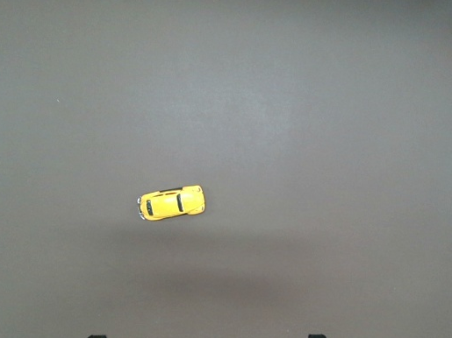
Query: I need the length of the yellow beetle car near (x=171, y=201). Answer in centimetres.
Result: In the real world, the longest dimension of the yellow beetle car near (x=171, y=201) is about 11 centimetres.
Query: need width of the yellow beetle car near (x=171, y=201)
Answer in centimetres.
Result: For the yellow beetle car near (x=171, y=201), the width is 4 centimetres.
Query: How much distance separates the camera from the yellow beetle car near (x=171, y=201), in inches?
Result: Along the camera's viewing axis, the yellow beetle car near (x=171, y=201) is 21 inches out.
